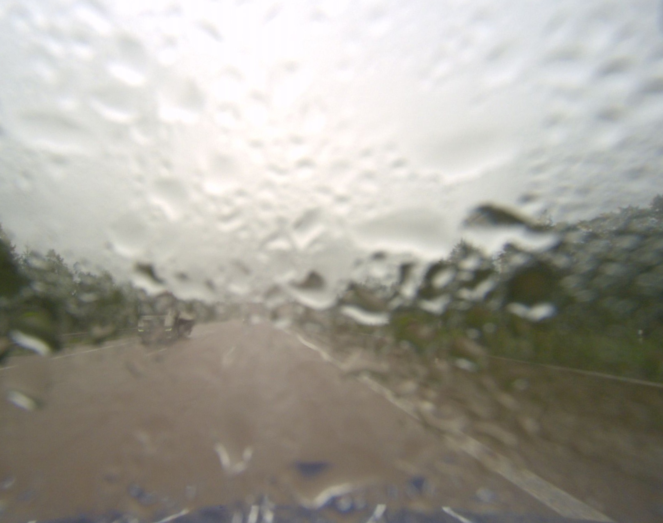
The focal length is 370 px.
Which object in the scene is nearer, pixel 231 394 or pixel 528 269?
pixel 231 394

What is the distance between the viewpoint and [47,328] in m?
37.0

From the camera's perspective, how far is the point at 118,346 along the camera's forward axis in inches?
786

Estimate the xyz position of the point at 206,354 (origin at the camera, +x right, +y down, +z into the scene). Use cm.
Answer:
(-553, 401, 1505)

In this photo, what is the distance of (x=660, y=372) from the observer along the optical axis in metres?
5.07

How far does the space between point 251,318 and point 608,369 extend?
7299cm

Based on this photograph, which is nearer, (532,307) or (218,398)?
(218,398)

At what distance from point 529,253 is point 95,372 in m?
86.7

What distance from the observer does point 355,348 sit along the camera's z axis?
44.8 ft

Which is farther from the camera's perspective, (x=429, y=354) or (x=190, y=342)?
(x=190, y=342)

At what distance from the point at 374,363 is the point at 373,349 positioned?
0.75 metres

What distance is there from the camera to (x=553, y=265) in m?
77.2

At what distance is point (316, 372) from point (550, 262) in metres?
76.9

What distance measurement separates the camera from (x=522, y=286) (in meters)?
81.4

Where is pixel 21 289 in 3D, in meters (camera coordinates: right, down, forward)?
(-35.09, 2.76, 36.03)

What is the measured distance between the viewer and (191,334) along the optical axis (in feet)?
92.0

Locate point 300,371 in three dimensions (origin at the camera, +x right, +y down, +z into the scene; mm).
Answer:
(-977, 3181, 10483)

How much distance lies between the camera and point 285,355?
1463 centimetres

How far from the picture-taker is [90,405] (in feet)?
20.1

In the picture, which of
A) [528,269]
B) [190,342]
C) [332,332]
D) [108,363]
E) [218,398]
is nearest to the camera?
[218,398]

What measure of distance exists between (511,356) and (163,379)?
304 inches

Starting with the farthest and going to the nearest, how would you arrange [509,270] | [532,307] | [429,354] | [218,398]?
[509,270], [532,307], [429,354], [218,398]

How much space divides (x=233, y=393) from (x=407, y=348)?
432 centimetres
